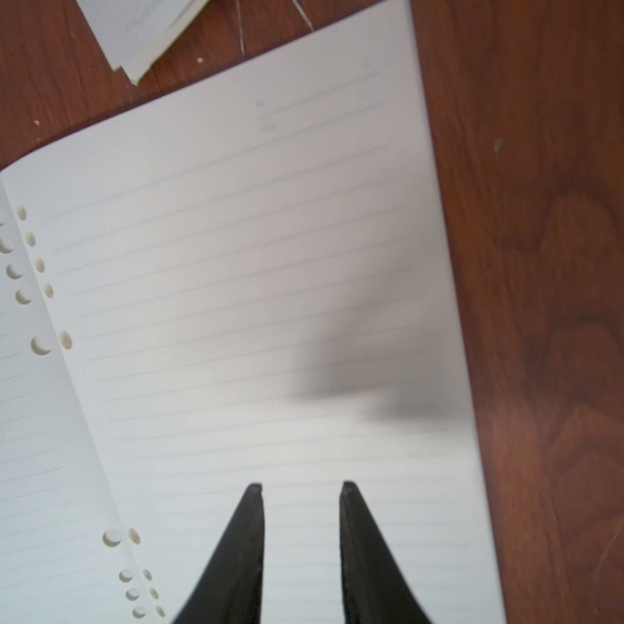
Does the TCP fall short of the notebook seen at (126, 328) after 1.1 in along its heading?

Yes

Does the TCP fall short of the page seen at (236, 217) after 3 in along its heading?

No

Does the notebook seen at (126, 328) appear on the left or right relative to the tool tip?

With respect to the fingers, the notebook seen at (126, 328) is located on the left.

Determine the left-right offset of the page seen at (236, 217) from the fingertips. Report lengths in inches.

Measured left/right from the fingertips, the page seen at (236, 217) sits 1.0 in left.

